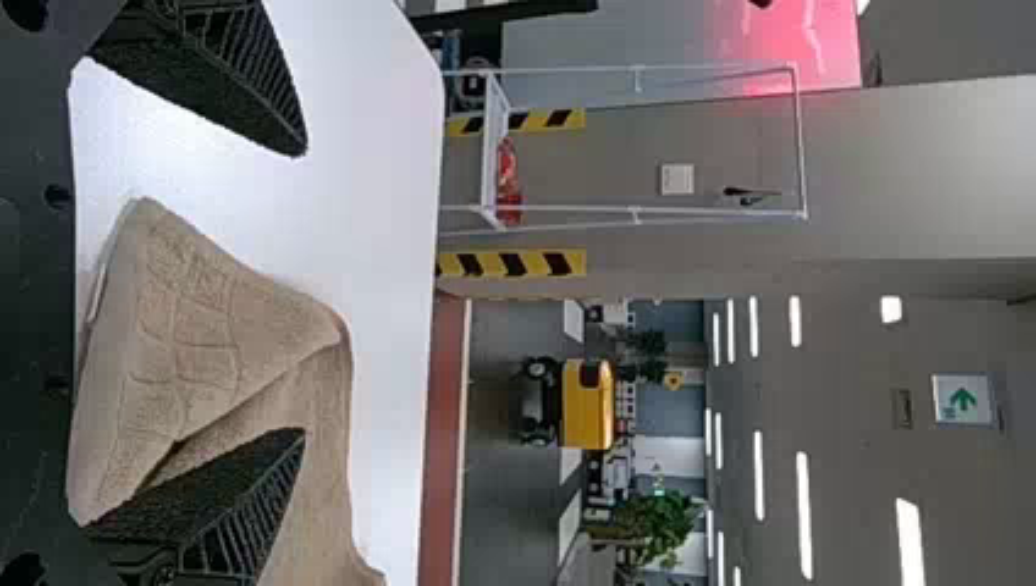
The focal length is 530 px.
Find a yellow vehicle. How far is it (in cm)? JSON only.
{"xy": [587, 408], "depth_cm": 448.3}
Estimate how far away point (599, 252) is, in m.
2.154
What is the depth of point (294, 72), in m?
0.377
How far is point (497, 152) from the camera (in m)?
2.057
